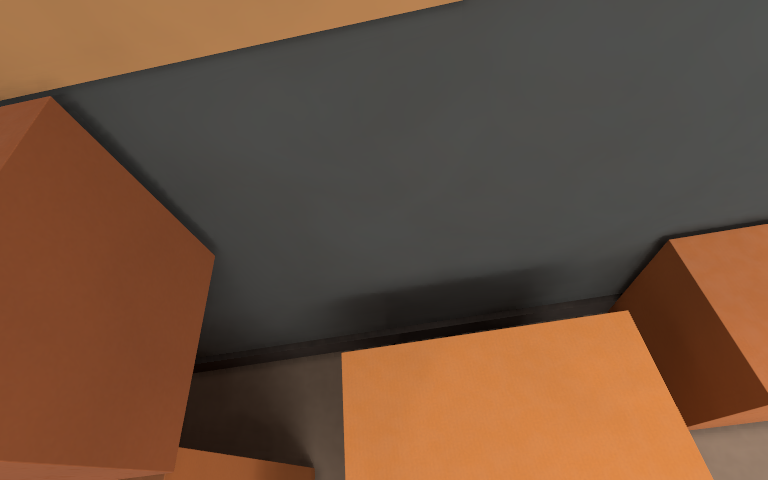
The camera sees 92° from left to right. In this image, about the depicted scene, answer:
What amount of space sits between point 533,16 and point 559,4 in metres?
0.04

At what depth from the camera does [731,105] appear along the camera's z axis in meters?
0.81

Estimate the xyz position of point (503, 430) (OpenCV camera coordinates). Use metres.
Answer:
(0.289, 0.461, 0.901)

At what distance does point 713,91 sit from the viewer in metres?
0.78

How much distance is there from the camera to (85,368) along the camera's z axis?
0.58 meters

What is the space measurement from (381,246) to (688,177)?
2.825 feet

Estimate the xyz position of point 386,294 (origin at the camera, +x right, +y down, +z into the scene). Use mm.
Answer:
(9, 206, 1410)

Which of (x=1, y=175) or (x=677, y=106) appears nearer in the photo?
(x=1, y=175)

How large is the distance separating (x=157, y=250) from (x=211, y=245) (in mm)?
267

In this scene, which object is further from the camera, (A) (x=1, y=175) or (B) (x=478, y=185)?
(B) (x=478, y=185)

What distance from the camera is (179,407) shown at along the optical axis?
2.526 feet

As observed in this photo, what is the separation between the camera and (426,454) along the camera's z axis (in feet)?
2.95

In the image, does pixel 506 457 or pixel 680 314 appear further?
pixel 680 314

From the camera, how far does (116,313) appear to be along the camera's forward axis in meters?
0.65

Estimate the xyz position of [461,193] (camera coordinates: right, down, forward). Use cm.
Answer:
(20.2, -12.1, 97.0)

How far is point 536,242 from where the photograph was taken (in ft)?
3.95

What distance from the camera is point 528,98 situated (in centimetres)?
74.9

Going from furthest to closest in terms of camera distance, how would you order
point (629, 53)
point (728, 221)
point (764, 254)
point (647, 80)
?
point (728, 221) → point (764, 254) → point (647, 80) → point (629, 53)

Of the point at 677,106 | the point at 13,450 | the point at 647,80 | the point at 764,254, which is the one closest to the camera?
the point at 13,450

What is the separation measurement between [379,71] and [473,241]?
2.129 feet

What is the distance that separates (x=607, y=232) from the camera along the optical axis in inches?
47.11

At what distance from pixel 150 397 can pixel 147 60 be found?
596 millimetres

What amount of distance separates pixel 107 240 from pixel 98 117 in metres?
0.23
